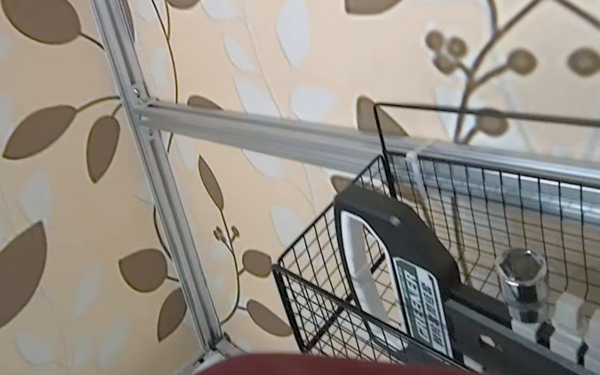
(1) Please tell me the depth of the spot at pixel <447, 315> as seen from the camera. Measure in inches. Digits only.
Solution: 12.4
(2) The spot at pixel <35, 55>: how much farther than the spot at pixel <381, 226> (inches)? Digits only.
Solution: 14.5
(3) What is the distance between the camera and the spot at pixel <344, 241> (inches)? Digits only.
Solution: 13.8
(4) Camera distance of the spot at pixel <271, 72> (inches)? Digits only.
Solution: 21.8
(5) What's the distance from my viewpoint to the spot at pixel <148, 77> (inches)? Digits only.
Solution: 29.9
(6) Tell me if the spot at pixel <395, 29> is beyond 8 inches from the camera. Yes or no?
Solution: Yes
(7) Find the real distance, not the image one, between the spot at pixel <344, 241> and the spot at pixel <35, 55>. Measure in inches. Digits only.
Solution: 22.5
